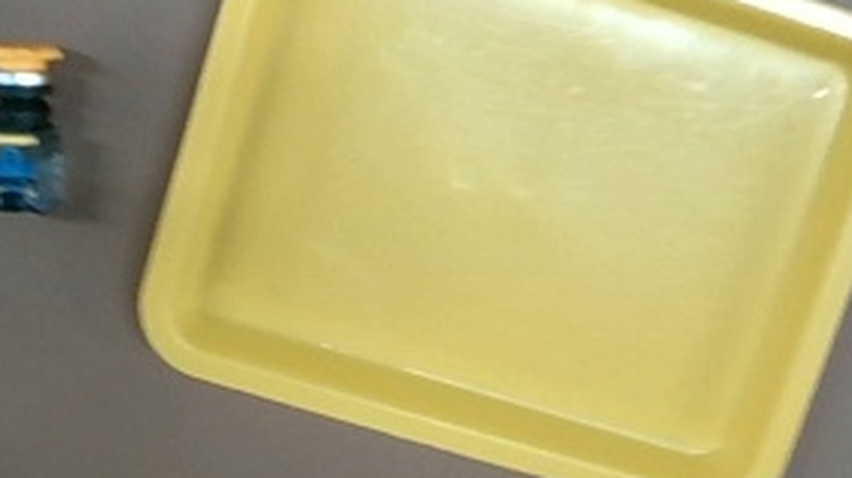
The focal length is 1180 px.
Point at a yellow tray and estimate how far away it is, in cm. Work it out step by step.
Position in the image: (530, 184)
Edge pixels: (200, 91), (847, 294)
Apparent size = √((847 − 200)² + (294 − 91)²) = 678 px
Real size ≈ 32.9 cm
Depth = focal length × real size ÷ apparent size = 1180 × 32.9 ÷ 678 = 57.3 cm
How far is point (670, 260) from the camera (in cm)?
59.9
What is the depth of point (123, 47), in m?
0.583
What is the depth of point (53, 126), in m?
0.588
